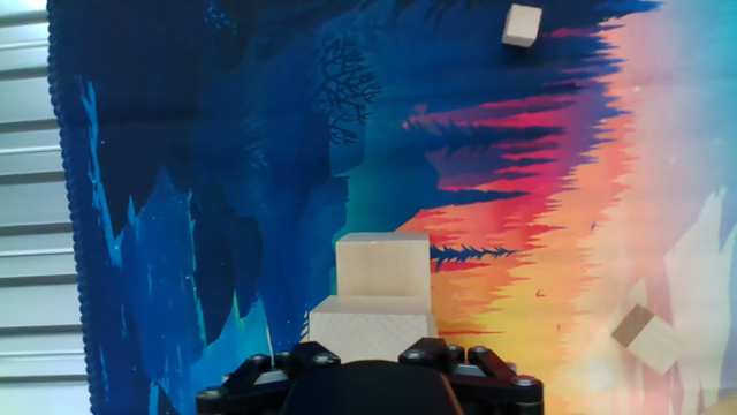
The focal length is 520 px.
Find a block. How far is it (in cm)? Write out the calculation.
Pixel: (525, 29)
Endpoints: (505, 22), (538, 29)
Size in pixels = √((538 - 505)² + (29 - 22)²) = 34 px
Real size ≈ 2.2 cm
Distance from the camera = focal length · real size / size in pixels = 520 · 2.2 / 34 = 33.6 cm
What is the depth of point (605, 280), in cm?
37.2
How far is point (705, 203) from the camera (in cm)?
36.2
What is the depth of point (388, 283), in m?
0.326
